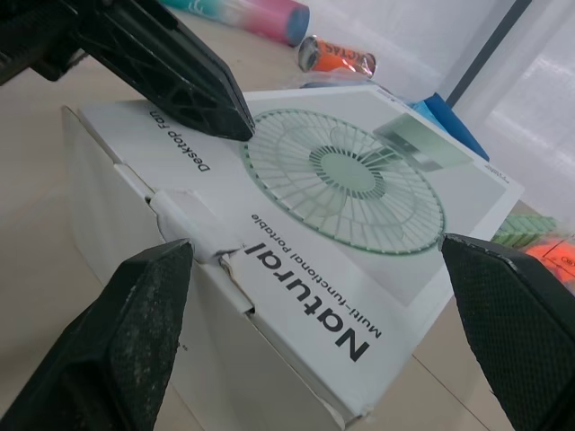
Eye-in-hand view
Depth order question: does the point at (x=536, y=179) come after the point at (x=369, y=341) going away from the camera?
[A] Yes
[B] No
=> A
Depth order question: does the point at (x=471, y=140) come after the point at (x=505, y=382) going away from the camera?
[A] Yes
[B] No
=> A
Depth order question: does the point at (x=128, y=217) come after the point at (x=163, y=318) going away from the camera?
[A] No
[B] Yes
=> B
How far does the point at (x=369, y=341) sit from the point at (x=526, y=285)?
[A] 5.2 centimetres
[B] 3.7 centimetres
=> A
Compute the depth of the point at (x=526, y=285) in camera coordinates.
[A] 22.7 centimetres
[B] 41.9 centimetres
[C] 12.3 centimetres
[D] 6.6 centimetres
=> D
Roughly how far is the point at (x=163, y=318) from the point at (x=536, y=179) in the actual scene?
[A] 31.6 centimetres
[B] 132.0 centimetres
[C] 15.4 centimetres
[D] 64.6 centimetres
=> D
